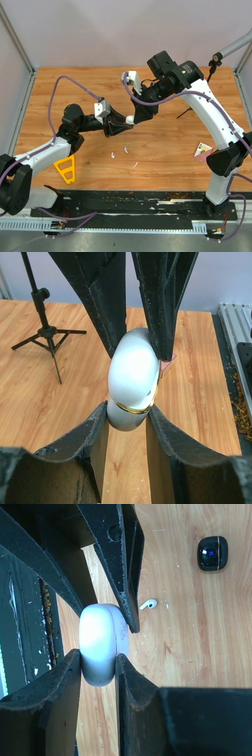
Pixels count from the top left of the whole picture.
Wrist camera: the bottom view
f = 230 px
the black case at 212,554 forward separation from the jaw tips along the tool axis (cm): 23.1
the black case at 212,554 sideways distance from gripper (cm): 16.9 right
